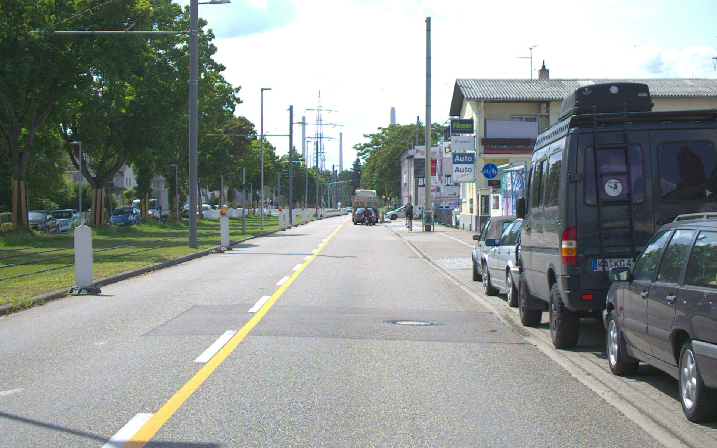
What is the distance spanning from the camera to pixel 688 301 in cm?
913

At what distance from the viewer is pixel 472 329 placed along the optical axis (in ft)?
52.1

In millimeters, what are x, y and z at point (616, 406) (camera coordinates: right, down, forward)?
(2026, 1445, 9960)

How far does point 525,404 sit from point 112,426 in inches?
127

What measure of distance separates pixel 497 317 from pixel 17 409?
9.94 m

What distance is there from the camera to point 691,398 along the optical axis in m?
9.00

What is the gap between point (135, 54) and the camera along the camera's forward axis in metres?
54.3

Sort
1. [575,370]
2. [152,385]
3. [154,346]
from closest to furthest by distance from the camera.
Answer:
[152,385], [575,370], [154,346]

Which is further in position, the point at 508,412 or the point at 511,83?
the point at 511,83

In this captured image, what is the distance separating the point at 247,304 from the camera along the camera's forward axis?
1869 cm

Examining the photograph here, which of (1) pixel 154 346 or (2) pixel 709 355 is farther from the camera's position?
(1) pixel 154 346

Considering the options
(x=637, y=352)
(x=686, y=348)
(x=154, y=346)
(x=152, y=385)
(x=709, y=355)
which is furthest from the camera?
(x=154, y=346)

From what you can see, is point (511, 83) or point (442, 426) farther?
point (511, 83)

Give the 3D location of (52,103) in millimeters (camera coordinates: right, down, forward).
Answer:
(-14121, -5365, 59567)

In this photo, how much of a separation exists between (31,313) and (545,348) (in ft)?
24.4

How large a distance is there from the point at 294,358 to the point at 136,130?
62.0 m

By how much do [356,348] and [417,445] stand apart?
548 cm

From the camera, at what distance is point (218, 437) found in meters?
8.10

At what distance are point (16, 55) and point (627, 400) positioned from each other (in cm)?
4525

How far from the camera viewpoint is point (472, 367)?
12105 mm

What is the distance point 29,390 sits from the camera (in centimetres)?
1008

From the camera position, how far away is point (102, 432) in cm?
819

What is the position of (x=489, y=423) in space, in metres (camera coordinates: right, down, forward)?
(0.94, 1.43, 9.02)
